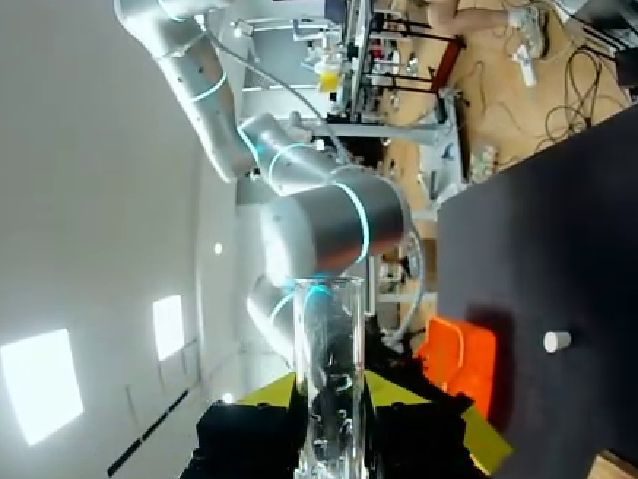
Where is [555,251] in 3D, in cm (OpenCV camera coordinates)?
(26.4, 0.9, 27.3)

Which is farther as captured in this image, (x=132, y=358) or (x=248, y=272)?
(x=248, y=272)

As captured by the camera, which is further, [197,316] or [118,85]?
[197,316]

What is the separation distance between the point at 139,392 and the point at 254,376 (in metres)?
3.163

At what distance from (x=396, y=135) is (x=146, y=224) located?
235.3cm

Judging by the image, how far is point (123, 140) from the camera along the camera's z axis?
2.151m

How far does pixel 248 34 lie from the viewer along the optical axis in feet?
12.855

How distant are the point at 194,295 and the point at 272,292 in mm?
3759

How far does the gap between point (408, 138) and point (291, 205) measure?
7.376ft

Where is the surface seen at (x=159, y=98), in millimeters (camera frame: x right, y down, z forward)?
(-1646, -1481, 2675)

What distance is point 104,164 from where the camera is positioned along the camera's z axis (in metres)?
1.925

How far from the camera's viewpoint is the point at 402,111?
11.719ft

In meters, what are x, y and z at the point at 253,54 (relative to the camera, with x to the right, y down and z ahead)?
(-1.226, -3.433, 4.925)

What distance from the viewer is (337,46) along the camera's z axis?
3.857 m

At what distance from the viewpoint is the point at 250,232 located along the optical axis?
17.457ft

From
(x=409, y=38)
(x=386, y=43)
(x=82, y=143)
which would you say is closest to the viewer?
(x=82, y=143)

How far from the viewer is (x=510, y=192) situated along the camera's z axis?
36.9 cm

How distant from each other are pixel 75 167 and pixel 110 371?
152.3cm

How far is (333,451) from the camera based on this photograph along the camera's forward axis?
0.299 feet

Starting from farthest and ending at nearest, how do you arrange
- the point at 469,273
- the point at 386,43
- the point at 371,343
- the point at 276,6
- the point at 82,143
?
the point at 276,6 → the point at 386,43 → the point at 82,143 → the point at 469,273 → the point at 371,343

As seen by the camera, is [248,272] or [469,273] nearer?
[469,273]

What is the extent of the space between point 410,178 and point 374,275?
6.401 feet

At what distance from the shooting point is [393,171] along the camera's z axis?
4106mm
